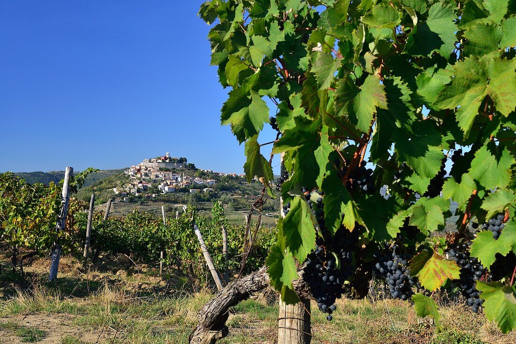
- the green grape leaf seen at x=465, y=91 distance to camera: 101.2 cm
- camera depth of the bunch of dark grapes seen at x=330, y=270: 110.1 cm
- the surface at x=464, y=159 depth (from camera): 105.5 cm
- camera depth of the surface at x=346, y=87: 100.9 cm
- the green grape leaf seen at x=465, y=91 to the surface at x=339, y=263 dist: 40.9 cm
- depth of the surface at x=339, y=263: 109.1 cm
